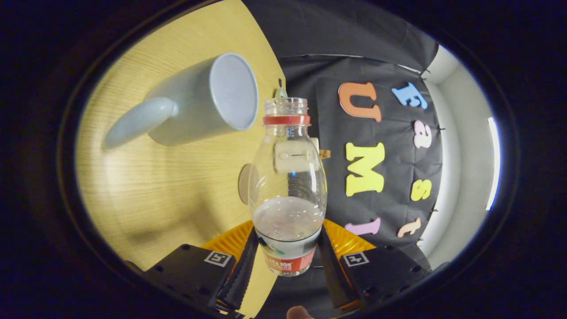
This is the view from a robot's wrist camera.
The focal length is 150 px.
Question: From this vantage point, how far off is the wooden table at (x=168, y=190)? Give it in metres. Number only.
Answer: 0.120

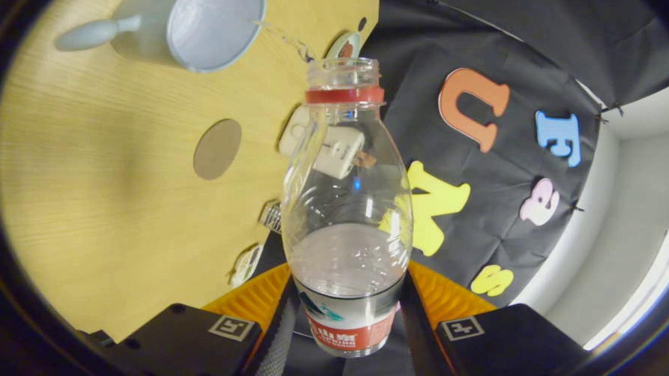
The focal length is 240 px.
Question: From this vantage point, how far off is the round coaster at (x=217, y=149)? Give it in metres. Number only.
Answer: 0.340

